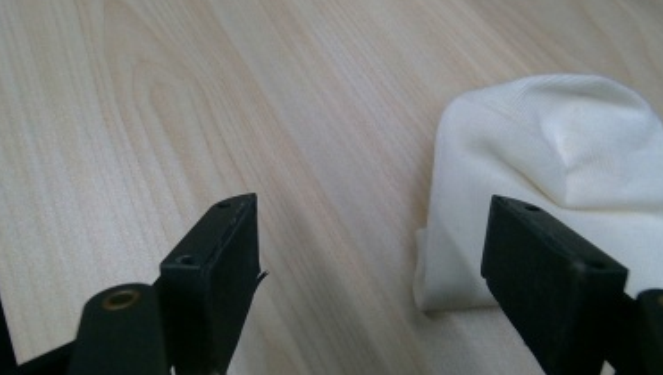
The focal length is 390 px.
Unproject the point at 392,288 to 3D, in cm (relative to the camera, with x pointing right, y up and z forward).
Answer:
(2.0, -3.3, 12.6)

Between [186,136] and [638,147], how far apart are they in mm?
154

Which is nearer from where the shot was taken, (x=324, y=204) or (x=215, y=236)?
(x=215, y=236)

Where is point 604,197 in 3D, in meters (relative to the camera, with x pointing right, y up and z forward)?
(0.087, -0.003, 0.122)

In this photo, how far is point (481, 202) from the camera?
121mm

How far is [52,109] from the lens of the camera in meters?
0.149

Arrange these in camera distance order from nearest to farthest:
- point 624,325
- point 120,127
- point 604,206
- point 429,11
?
point 624,325
point 604,206
point 120,127
point 429,11

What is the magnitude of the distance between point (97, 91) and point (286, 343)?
0.394 feet

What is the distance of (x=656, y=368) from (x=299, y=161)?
0.111 m

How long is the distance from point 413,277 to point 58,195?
0.413ft

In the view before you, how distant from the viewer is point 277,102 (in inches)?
5.94

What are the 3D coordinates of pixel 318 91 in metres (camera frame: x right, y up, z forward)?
(-0.005, 0.038, 0.153)

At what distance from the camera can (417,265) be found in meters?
0.125

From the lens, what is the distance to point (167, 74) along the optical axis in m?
0.155

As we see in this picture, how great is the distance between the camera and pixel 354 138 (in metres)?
0.146

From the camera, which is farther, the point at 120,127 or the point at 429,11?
the point at 429,11

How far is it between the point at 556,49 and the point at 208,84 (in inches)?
5.75

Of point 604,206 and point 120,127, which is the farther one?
point 120,127

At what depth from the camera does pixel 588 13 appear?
17.2 centimetres

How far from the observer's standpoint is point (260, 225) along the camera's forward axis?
133mm

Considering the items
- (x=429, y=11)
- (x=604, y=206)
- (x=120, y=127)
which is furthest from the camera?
(x=429, y=11)

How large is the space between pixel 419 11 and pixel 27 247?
175mm

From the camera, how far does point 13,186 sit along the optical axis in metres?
0.137
